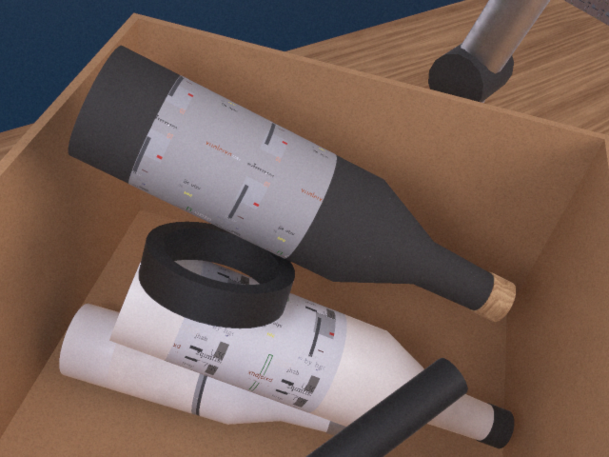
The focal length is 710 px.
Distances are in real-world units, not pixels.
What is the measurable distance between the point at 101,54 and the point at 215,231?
0.565 ft

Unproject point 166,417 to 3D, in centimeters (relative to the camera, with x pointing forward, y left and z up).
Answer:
(56.9, 11.2, -15.2)

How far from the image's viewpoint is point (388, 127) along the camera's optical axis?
59.6 cm

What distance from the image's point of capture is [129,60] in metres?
0.419

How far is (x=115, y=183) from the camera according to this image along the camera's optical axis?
63.5 cm

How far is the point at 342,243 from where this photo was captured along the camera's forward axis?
435mm

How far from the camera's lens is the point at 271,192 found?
42.4cm

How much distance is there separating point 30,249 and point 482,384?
0.402 m

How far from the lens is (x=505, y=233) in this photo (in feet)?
2.111

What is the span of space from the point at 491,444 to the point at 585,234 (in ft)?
0.570

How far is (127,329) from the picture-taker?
466 millimetres

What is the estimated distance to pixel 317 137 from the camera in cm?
62.0

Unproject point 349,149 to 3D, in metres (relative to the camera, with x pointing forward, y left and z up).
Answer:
(0.620, -0.039, 0.069)

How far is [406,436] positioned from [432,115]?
12.01 inches

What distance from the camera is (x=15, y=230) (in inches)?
18.37

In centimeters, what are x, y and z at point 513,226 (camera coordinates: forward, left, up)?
(63.6, -18.6, 0.2)

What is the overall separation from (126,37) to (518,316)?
426 millimetres

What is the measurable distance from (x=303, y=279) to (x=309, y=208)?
10.91 inches
